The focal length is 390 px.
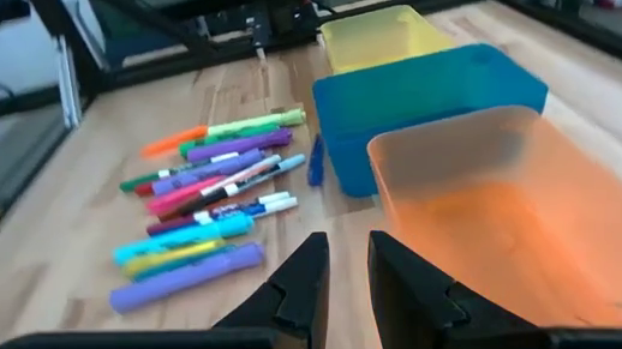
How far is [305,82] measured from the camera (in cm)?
57.3

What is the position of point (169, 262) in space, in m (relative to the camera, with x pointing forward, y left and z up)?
(0.326, 0.118, -0.073)

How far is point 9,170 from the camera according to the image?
547 millimetres

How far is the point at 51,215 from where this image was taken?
444 mm

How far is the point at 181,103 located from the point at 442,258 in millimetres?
476

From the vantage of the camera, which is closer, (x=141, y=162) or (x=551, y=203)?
(x=551, y=203)

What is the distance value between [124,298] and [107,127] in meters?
0.385

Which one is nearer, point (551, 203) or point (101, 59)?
point (551, 203)

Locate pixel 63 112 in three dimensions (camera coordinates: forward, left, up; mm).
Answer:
(697, 442, 111)

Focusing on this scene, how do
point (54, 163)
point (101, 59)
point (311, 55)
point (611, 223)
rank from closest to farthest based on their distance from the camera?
1. point (611, 223)
2. point (54, 163)
3. point (311, 55)
4. point (101, 59)

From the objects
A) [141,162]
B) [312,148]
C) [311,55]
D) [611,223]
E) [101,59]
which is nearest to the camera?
[611,223]

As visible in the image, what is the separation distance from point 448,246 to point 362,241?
65 millimetres

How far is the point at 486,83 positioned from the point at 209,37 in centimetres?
52.0

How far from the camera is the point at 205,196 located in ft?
1.254

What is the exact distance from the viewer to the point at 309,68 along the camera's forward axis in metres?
0.612

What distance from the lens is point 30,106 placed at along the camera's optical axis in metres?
0.730

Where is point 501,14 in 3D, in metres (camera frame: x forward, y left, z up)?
(0.622, -0.305, 0.256)

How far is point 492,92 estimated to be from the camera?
39.5cm

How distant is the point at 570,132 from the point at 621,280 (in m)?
0.184

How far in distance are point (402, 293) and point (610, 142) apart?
14.54 inches

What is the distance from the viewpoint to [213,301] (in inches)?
11.67

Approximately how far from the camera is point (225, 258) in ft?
1.020

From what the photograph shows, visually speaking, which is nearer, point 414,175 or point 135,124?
point 414,175
